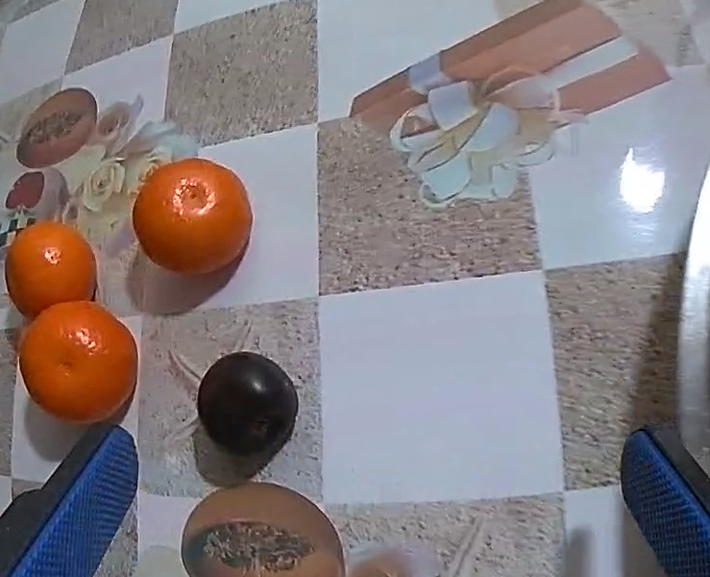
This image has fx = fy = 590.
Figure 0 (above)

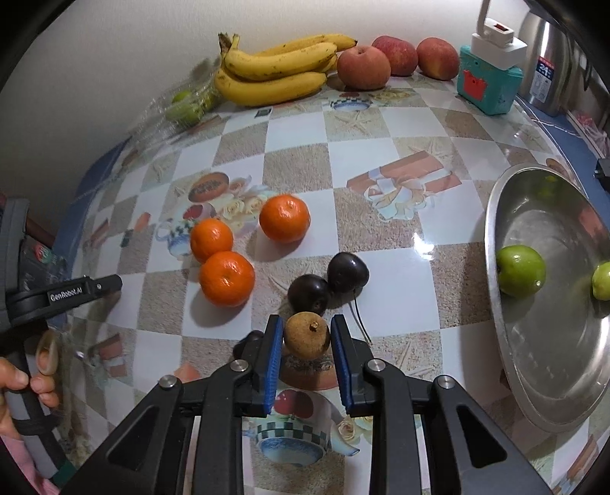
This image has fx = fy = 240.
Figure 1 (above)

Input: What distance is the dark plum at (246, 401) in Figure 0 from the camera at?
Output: I'd estimate 6.0 inches.
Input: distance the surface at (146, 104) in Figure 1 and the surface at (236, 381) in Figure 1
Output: Straight line: 23.1 inches.
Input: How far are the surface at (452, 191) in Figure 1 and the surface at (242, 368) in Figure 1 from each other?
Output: Roughly 7.9 inches.
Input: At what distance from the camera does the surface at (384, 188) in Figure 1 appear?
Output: The surface at (384, 188) in Figure 1 sits about 7.1 inches away.
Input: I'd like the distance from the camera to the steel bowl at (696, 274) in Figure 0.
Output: Depth: 4.6 inches.
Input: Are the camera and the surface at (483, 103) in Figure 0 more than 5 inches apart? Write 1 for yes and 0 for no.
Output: 1
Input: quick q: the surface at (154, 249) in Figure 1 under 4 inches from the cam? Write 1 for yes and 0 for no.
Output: 0
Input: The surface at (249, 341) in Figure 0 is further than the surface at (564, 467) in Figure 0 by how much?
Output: Roughly 1.5 inches.
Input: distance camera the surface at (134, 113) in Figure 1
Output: 14.1 inches from the camera.
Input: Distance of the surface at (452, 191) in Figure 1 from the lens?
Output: Looks like 6.5 inches.
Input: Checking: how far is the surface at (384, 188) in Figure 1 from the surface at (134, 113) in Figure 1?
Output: roughly 22.7 inches
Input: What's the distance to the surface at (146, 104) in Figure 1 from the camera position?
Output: I'd estimate 13.7 inches.
